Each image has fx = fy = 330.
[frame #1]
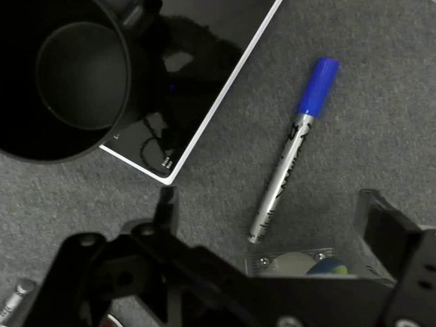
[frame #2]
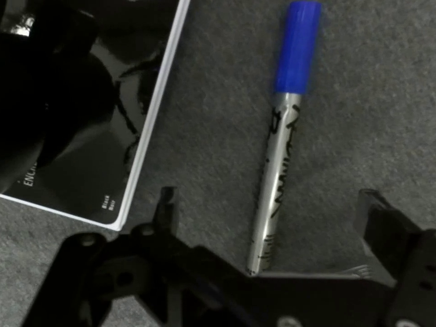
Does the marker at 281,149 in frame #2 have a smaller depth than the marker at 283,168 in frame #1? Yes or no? Yes
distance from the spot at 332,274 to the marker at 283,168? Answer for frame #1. Approximately 100 mm
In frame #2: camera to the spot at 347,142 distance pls Approximately 204 mm
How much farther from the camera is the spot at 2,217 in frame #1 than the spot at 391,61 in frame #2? 93 mm
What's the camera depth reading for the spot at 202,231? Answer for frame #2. Approximately 216 mm
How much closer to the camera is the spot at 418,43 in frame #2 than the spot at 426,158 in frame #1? 108 mm
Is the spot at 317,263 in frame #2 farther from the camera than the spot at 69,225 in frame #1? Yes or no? No
